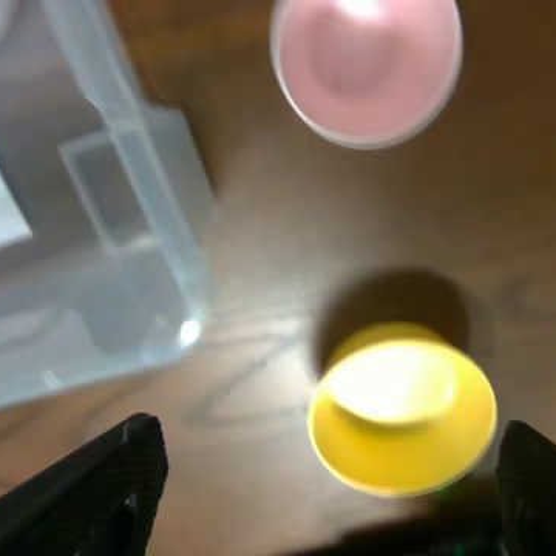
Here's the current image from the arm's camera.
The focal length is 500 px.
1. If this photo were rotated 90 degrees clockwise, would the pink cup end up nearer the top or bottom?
Bottom.
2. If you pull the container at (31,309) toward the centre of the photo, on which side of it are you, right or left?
Right.
